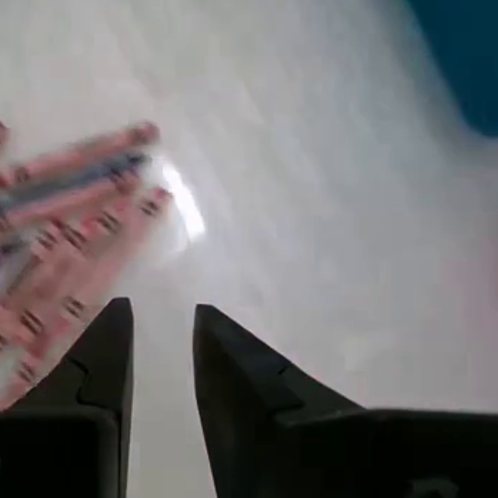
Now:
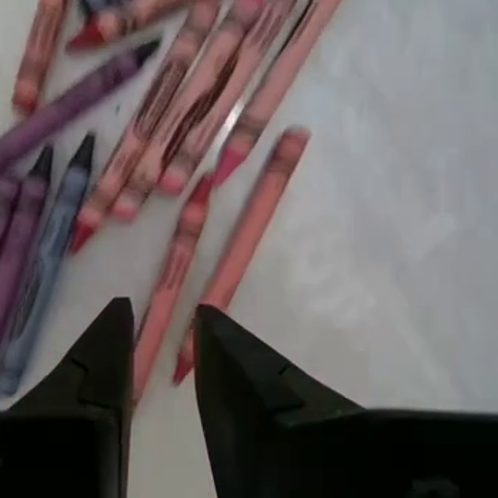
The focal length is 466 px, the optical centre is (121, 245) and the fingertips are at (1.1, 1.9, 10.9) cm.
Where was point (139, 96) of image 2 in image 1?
[7, 274]
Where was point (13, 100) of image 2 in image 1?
out of view
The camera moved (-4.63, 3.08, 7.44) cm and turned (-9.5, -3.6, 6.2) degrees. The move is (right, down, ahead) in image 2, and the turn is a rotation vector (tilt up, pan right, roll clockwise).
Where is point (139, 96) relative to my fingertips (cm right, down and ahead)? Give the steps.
Match in image 1: (7, 274)
Lens distortion: small
Corrected for the turn = (7, 274) rotated by (9.5, 3.6, -6.2) degrees = (37, 207)
Parallax in y = 207 − 96 = 111 px
Pixels from centre = 207 − 245 = -38 px
Depth = (focal length × move down − pixels from centre × move ahead) / parallax = (466 × 3.08 − (-38) × 7.44) / 111 = (1435.28 − (-282.72)) / 111 = 1718 / 111 = 15.5 cm
Right of the camera = (x − centre x) × depth / focal length = (139 − 121) × 15.5 / 466 = 0.6 cm
Down from the camera = (y − centre y) × depth / focal length = (96 − 245) × 15.5 / 466 = -5.0 cm
From the fingertips = (right, down, depth) − fingertips = (0.6, -5.0, 15.5) − (1.1, 1.9, 10.9) = (-0.5, -6.9, 4.6) cm
Would closing now pinch that exact spot? no
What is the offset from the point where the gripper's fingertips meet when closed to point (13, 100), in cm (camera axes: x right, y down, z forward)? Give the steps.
Match in image 1: out of view, so can't triangulate
Depth ≈ 14.6 cm
Right of the camera = (x − centre x) × depth / focal length = (13 − 121) × 14.6 / 466 = -3.4 cm
Down from the camera = (y − centre y) × depth / focal length = (100 − 245) × 14.6 / 466 = -4.5 cm
From the fingertips = (right, down, depth) − fingertips = (-3.4, -4.5, 14.6) − (1.1, 1.9, 10.9) = (-4.5, -6.4, 3.7) cm
Would closing now pinch that exact spot? no
